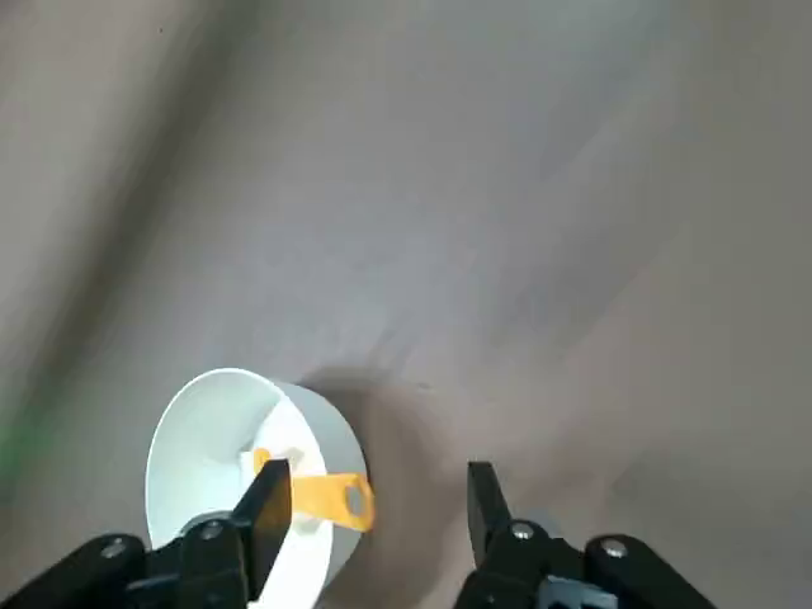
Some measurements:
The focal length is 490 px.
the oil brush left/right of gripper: Left
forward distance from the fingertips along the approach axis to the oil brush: 0.033 m
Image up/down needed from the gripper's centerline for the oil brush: Down
